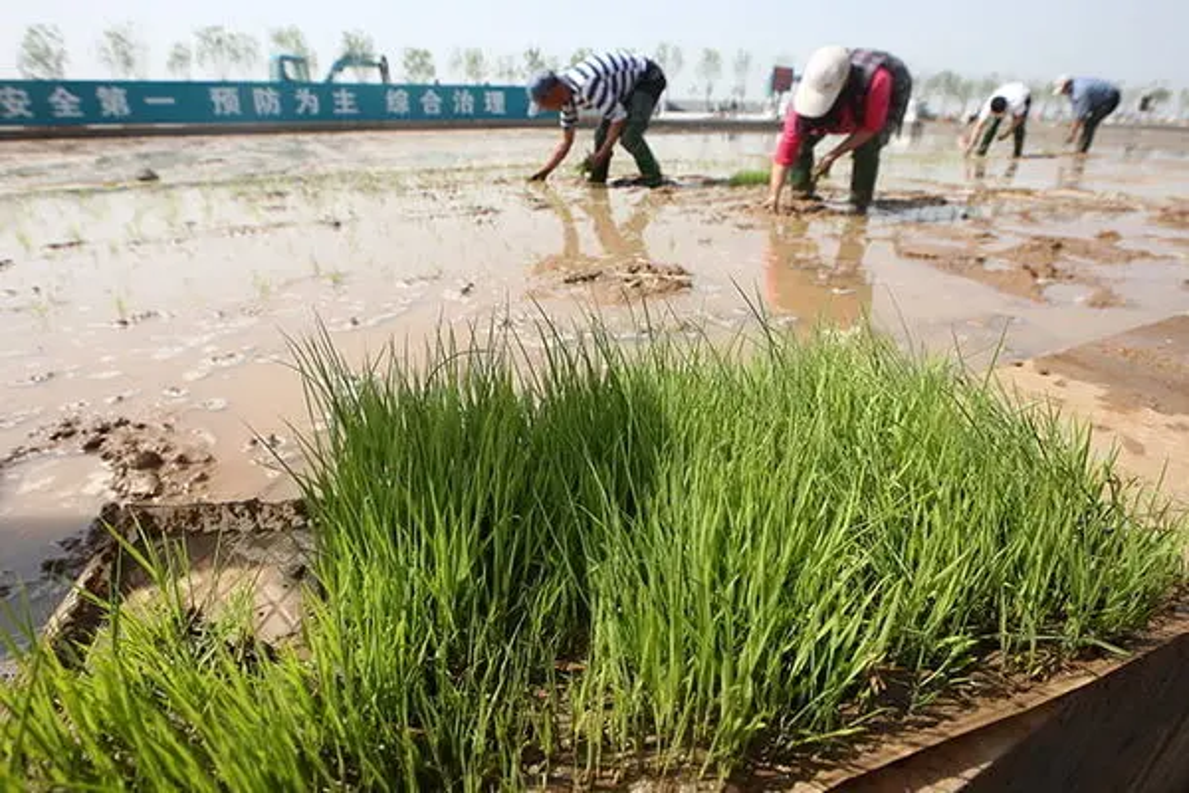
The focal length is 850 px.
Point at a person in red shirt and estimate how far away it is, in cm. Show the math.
Location: (841, 112)
Edges: (777, 209), (884, 52)
Apparent size = √((884 - 777)² + (209 - 52)²) = 190 px
Real size ≈ 106.0 cm
Distance = focal length · real size / apparent size = 850 · 106.0 / 190 = 474.2 cm
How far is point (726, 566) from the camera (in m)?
1.52
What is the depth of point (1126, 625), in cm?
160.0
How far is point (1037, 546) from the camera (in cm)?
159.1
